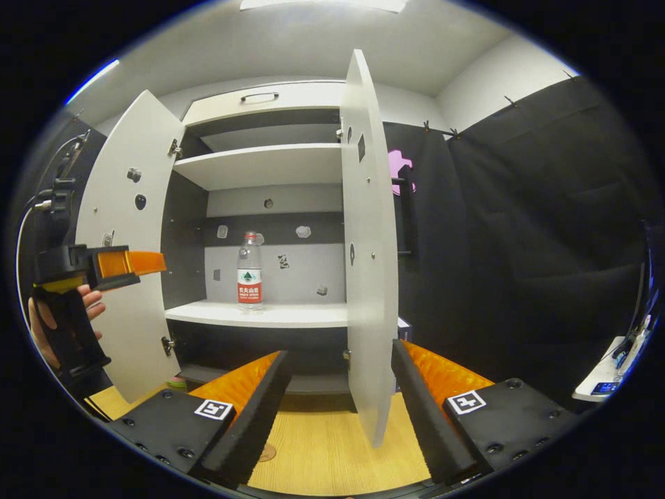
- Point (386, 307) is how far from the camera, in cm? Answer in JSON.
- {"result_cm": 22.6}
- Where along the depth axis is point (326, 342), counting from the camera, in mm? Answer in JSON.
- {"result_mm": 771}
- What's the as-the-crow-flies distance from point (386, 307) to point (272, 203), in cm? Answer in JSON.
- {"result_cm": 68.8}
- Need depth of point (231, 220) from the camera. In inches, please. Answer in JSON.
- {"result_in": 30.3}
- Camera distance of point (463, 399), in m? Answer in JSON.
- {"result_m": 0.059}
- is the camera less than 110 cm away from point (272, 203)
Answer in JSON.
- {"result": true}
